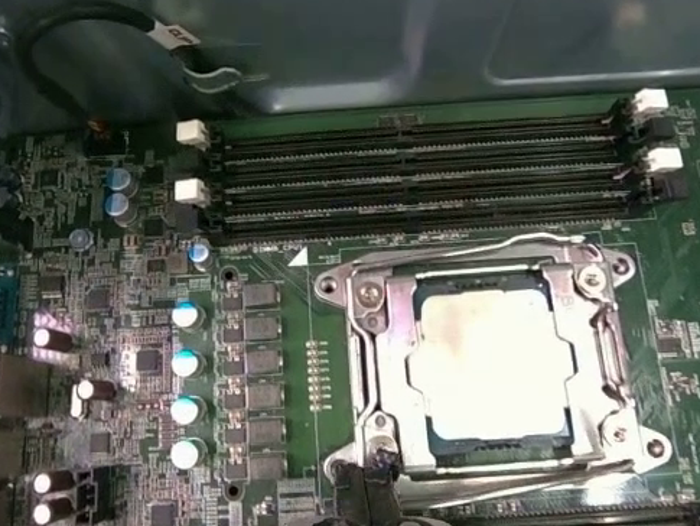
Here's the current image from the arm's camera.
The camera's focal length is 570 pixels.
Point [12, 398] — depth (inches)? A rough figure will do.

6 in.

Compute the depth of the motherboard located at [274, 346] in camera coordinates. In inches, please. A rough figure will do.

7 in.

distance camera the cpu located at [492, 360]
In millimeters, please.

173 mm.

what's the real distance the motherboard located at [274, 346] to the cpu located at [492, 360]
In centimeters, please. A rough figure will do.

7 cm.

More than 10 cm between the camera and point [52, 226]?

Yes.

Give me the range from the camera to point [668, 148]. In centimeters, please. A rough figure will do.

18 cm.

